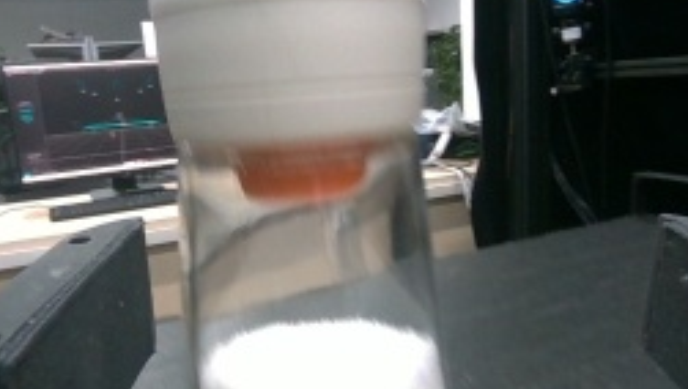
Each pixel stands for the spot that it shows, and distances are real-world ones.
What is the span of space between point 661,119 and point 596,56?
0.199 m

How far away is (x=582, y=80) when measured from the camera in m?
1.286

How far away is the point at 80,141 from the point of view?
1818 millimetres

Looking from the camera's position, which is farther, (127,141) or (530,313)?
(127,141)

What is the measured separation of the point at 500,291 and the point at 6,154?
86.16 inches

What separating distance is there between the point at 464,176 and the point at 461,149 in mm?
227

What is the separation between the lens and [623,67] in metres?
1.246

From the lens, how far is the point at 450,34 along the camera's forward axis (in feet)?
16.747

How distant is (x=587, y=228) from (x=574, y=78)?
39.61 inches

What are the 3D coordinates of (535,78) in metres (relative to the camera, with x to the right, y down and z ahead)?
(0.436, -0.264, 1.350)

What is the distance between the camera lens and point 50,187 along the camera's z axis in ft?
5.989

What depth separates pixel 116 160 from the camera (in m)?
1.858

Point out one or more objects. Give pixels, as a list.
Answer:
- tall jar [305, 228]

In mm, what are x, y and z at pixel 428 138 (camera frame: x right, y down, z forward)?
(292, -192, 2049)

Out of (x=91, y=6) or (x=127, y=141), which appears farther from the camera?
(x=91, y=6)

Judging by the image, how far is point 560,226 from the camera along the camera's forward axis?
144.9cm

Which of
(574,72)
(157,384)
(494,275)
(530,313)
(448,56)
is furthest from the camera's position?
(448,56)

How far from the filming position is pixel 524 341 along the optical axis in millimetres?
241
